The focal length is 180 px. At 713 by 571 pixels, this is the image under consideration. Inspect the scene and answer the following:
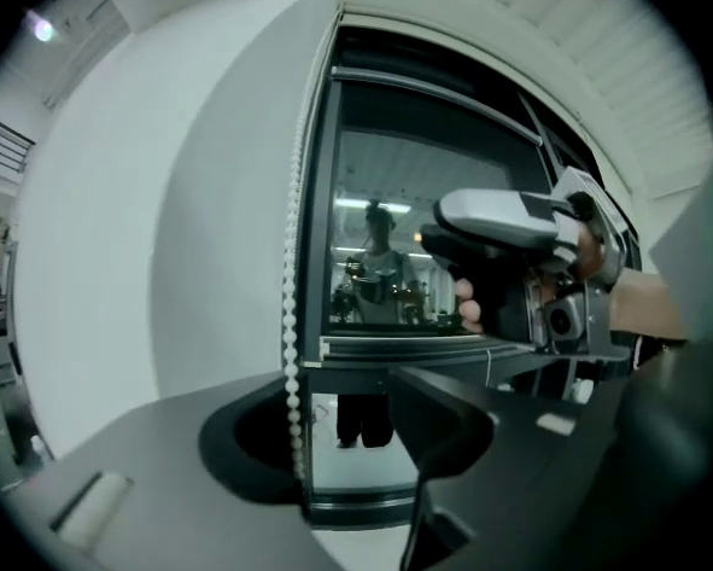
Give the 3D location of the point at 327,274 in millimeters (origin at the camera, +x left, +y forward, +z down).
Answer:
(55, 338, -21)

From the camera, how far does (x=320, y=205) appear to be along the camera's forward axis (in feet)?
1.079

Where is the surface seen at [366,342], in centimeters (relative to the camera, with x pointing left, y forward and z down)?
(-1.8, 33.1, 10.6)

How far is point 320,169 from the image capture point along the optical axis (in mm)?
332

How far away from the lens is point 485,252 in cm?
13.0

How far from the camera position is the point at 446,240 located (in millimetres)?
143

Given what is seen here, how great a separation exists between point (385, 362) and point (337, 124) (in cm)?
53.9

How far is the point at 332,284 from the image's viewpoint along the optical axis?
35.6cm

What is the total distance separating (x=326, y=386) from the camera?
0.306 meters

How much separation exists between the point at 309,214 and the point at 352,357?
28.4cm

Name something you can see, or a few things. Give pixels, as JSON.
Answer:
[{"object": "chain", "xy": [287, 336]}]

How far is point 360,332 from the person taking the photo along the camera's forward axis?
347 millimetres

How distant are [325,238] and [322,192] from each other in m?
0.097

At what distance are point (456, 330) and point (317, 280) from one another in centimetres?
30.8

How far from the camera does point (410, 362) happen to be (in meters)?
0.329
